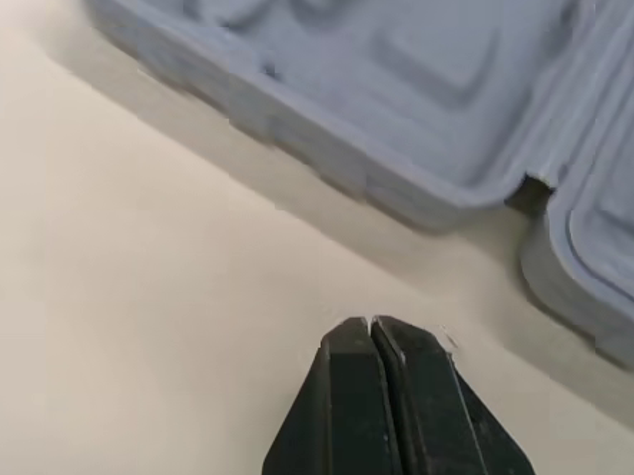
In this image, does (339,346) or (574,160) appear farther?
(574,160)

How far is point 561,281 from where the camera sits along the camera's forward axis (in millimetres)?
111

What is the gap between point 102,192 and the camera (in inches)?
4.78

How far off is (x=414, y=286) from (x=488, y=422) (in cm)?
5.6

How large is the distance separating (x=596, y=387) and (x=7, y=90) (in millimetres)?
144

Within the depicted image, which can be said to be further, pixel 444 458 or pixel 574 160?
pixel 574 160

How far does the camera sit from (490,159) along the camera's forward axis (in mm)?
127

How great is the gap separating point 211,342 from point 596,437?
0.272ft

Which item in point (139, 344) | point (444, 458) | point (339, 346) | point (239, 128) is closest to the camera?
point (444, 458)

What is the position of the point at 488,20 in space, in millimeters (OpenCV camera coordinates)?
(44, -55, 148)

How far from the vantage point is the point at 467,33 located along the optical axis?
0.14 metres

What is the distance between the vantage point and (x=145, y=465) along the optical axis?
101mm

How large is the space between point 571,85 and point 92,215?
0.357 ft

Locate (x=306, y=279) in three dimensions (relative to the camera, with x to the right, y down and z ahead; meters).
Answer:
(-0.002, 0.009, 0.120)

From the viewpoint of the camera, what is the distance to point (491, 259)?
127 mm

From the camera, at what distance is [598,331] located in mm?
116

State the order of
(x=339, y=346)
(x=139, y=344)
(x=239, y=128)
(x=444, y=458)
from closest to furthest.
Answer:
(x=444, y=458), (x=339, y=346), (x=139, y=344), (x=239, y=128)

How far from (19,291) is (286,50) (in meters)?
0.08

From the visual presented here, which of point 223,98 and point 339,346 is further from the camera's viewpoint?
point 223,98

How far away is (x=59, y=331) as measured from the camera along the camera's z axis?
0.11m

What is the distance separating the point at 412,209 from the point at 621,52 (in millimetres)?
62

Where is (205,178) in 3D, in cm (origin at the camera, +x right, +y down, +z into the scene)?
(-2.4, -1.3, 12.6)

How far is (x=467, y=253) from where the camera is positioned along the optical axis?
127 mm
